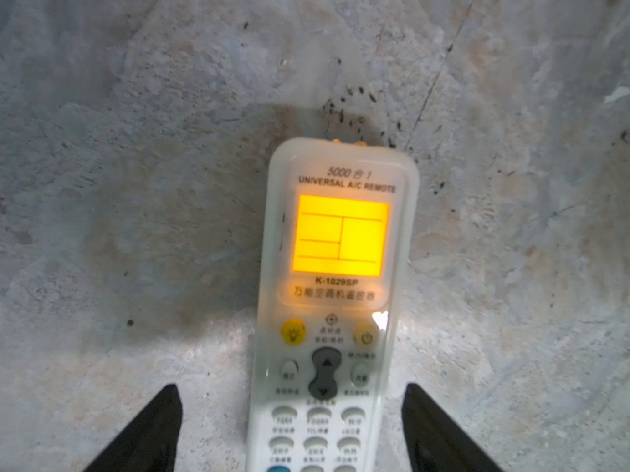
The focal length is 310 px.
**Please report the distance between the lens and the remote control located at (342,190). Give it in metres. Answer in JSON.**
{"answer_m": 0.100}

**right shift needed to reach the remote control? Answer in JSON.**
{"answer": true}

